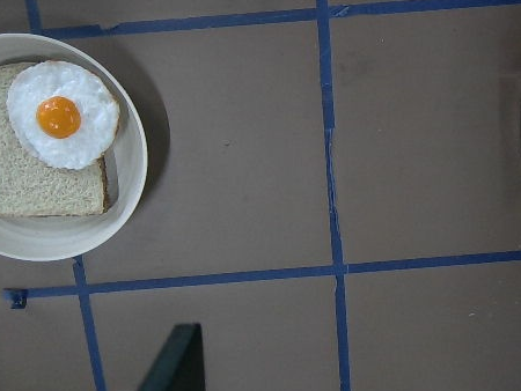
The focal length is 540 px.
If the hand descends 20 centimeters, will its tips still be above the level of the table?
Yes.
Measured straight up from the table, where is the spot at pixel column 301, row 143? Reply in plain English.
Relative to the table, the height of the spot at pixel column 301, row 143 is 0.0 centimeters.
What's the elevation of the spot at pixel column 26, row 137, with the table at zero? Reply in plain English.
The spot at pixel column 26, row 137 is 2.5 centimeters above the table.
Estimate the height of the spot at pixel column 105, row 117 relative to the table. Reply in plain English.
Relative to the table, the height of the spot at pixel column 105, row 117 is 2.7 centimeters.
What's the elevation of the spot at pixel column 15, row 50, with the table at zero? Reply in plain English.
The spot at pixel column 15, row 50 is 1.5 centimeters above the table.
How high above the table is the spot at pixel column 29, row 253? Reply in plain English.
Measured up from the table, the spot at pixel column 29, row 253 is at 2.1 centimeters.
